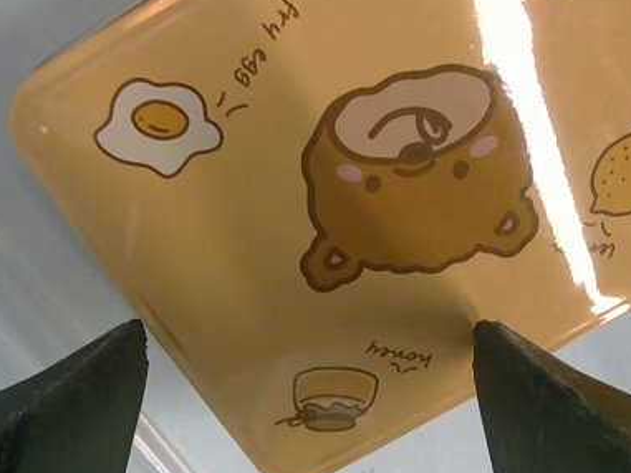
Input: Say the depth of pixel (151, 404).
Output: 18.8 centimeters.
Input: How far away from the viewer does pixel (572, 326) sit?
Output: 16.5 centimeters.
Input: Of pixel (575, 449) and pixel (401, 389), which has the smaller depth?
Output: Pixel (575, 449).
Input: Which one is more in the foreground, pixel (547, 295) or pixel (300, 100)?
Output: Pixel (300, 100).
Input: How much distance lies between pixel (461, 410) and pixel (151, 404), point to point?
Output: 12.3 centimeters.
